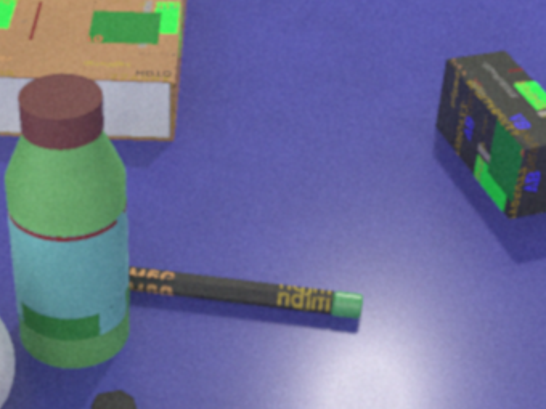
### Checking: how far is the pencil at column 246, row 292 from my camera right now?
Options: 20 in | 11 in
20 in

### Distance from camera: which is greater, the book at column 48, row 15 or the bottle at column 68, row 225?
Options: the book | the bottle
the book

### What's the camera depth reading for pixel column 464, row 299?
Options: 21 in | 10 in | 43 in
21 in

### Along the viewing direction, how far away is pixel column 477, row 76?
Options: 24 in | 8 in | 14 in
24 in

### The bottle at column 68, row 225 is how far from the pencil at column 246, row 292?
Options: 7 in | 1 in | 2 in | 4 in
4 in

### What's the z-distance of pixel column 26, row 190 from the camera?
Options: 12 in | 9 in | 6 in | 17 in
17 in

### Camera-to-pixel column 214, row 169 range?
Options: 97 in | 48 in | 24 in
24 in

